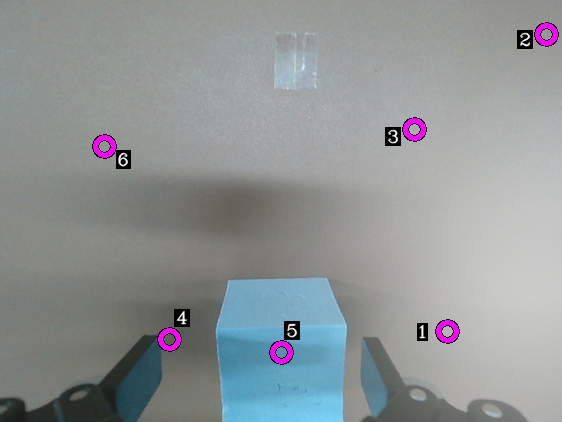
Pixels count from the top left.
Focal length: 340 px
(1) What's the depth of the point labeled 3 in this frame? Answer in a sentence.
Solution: The point labeled 3 appears at a camera distance of 19.3 centimetres.
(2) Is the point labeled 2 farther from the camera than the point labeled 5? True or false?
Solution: True.
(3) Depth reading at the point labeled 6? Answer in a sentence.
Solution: Along the camera's viewing axis, the point labeled 6 is 18.5 centimetres out.
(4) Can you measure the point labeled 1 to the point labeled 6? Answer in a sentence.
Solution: Measured in 3D, the distance from the point labeled 1 to the point labeled 6 is 23.6 centimetres.
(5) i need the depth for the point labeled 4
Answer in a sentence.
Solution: The point labeled 4 appears at a camera distance of 21.0 centimetres.
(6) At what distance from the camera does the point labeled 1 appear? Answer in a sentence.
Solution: The z-distance from the camera to the point labeled 1 is 22.0 centimetres.
